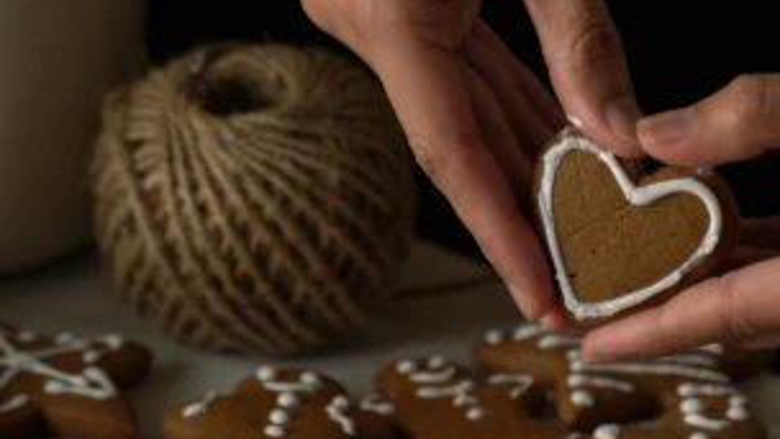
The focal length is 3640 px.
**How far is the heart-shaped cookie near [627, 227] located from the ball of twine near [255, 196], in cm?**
14.7 centimeters.

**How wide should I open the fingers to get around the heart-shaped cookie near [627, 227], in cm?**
5.1 centimeters.

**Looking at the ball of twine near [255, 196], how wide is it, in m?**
0.095 meters.

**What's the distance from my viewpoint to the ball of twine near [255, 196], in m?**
1.060 meters.

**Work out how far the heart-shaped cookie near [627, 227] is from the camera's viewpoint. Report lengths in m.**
0.961 meters.

